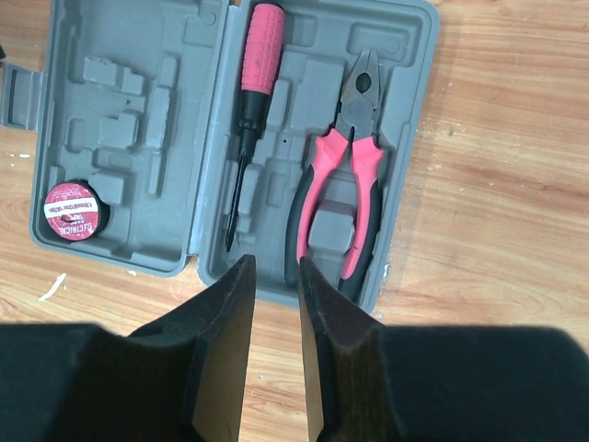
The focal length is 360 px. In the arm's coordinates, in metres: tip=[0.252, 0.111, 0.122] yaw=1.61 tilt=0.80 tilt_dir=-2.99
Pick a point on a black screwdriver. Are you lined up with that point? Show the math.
Black screwdriver: at (267, 25)
Where the gripper would land if lowered vertically: (296, 239)
Offset right in the picture ~ -0.018 m
Offset up in the picture ~ 0.134 m
Picture right, in the arm's axes = (cos(yaw), sin(yaw)) = (cos(1.61), sin(1.61)) = (-0.039, 0.999)
Picture up, in the arm's axes = (-sin(yaw), cos(yaw)) = (-0.999, -0.039)
Move = offset right * picture right + offset up * picture up = -0.018 * (-0.039, 0.999) + 0.134 * (-0.999, -0.039) = (-0.133, -0.023) m
Target = tip + move = (0.252, 0.111) + (-0.133, -0.023) = (0.119, 0.088) m
Length of the move = sqrt((-0.133)**2 + (-0.023)**2) = 0.135 m
Lined up (within 0.02 m)? 0.135 >= 0.02, so no
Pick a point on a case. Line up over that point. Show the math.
Case: at (132, 105)
Where the gripper would land if lowered vertically: (296, 239)
Offset right in the picture ~ -0.117 m
Offset up in the picture ~ 0.092 m
Picture right, in the arm's axes = (cos(yaw), sin(yaw)) = (cos(1.61), sin(1.61)) = (-0.039, 0.999)
Picture up, in the arm's axes = (-sin(yaw), cos(yaw)) = (-0.999, -0.039)
Move = offset right * picture right + offset up * picture up = -0.117 * (-0.039, 0.999) + 0.092 * (-0.999, -0.039) = (-0.087, -0.120) m
Target = tip + move = (0.252, 0.111) + (-0.087, -0.120) = (0.165, -0.009) m
Length of the move = sqrt((-0.087)**2 + (-0.120)**2) = 0.148 m
Lined up before the move (within 0.02 m)? 0.148 >= 0.02, so no
